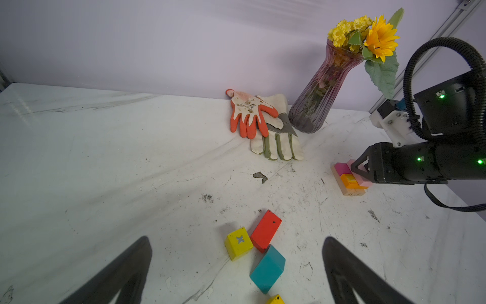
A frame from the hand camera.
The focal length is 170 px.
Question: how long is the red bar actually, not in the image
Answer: 6.1 cm.

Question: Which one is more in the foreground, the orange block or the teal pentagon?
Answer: The teal pentagon.

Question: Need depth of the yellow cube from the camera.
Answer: 24.3 cm.

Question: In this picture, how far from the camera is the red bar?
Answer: 27.9 cm.

